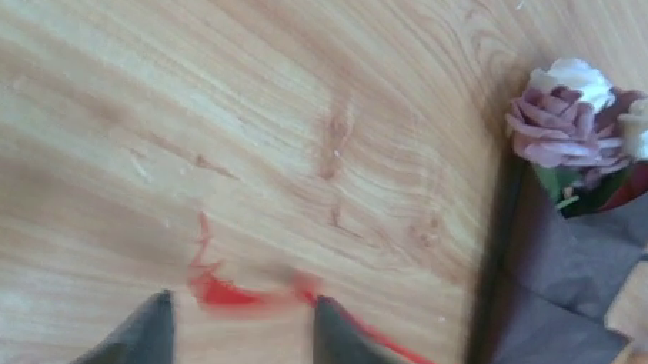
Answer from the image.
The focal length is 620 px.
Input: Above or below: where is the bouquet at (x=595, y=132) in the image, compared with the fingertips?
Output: Above.
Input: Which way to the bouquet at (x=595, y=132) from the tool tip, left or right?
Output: Right.
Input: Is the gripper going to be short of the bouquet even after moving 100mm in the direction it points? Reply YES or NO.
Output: YES.
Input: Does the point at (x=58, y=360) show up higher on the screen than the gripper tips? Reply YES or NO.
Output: NO.
